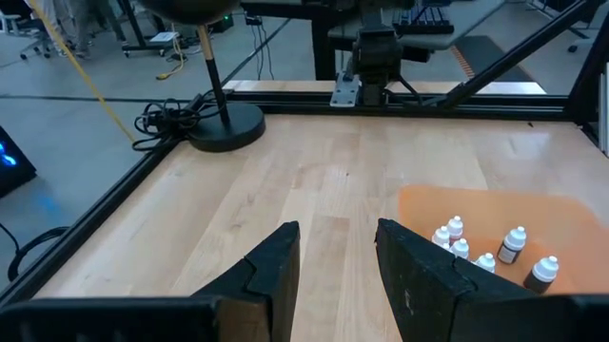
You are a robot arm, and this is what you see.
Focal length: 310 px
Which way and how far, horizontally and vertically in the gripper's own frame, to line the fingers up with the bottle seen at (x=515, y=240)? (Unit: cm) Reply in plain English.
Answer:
To center the bottle seen at (x=515, y=240) on the tool axis, the gripper moves 20.7 cm to the right and 11.9 cm down.
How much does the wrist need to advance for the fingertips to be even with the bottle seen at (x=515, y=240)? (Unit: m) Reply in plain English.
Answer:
Only counting the approach direction, the bottle seen at (x=515, y=240) is forward of the fingertip plane by 0.181 m.
